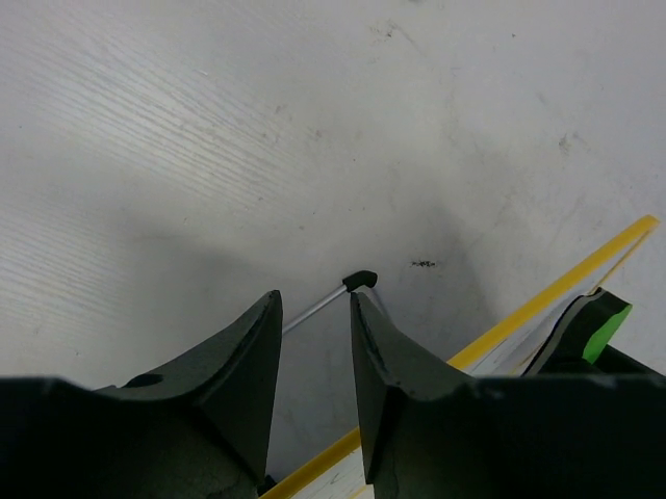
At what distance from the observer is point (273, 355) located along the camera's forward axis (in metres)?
0.114

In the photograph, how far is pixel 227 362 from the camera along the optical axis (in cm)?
8.5

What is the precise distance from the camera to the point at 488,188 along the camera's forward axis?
33.5 cm

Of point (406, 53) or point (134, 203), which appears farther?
point (406, 53)

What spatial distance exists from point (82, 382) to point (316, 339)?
0.151 metres

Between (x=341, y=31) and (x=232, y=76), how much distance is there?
0.079m

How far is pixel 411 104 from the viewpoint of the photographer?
0.293 m

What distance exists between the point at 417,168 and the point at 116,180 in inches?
7.97

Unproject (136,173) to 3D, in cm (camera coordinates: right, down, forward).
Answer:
(-11.2, -4.7, 23.5)

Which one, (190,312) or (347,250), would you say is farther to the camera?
(347,250)

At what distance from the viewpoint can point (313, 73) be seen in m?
0.263

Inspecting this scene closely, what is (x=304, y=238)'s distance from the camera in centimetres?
28.2

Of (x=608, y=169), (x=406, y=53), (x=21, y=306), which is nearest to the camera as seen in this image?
(x=21, y=306)

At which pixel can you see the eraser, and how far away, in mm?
[603, 317], 186 mm

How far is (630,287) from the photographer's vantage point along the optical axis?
1.425 feet

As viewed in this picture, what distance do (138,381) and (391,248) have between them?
25.0 centimetres

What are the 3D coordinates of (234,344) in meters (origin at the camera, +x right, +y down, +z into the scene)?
(-0.022, 0.021, 0.095)

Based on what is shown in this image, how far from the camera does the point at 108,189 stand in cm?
23.1
